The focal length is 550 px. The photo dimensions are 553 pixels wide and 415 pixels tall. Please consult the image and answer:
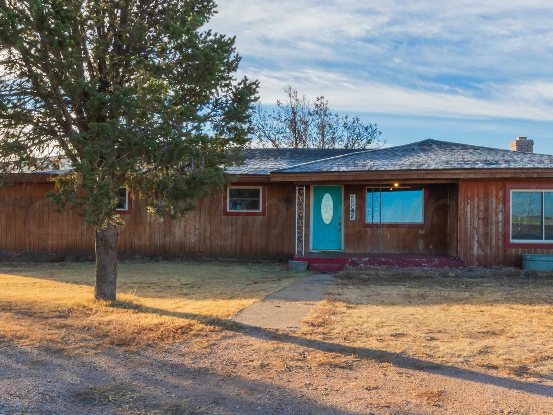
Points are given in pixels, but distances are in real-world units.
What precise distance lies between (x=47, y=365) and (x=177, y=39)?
480 cm

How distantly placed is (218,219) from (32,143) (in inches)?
334

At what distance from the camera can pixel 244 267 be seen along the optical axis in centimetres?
1523

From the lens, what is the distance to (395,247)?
51.7ft

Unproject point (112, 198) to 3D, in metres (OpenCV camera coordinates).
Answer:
(-2.23, -0.12, 7.50)

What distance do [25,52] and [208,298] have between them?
16.0 ft

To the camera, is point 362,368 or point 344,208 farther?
point 344,208

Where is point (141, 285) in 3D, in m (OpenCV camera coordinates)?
(-2.82, 1.64, 11.52)

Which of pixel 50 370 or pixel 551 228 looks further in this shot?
pixel 551 228

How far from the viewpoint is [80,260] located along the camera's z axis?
56.0 ft

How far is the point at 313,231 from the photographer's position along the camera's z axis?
16041mm

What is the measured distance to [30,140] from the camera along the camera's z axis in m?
8.57

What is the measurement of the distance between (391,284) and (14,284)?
8.03m

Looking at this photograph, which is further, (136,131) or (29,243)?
(29,243)

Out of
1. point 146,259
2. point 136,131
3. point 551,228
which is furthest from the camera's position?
point 146,259

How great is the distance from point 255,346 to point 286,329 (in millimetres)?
951

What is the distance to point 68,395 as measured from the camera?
14.9ft

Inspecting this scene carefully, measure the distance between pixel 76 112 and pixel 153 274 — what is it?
5689 millimetres

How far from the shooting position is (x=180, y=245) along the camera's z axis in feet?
55.3

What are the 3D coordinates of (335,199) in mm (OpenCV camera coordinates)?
(1733, -226, 15969)

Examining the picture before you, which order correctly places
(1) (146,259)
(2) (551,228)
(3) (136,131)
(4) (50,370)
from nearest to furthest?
(4) (50,370)
(3) (136,131)
(2) (551,228)
(1) (146,259)

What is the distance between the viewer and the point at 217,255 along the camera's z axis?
16.6 m

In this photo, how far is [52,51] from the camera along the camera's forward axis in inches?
309
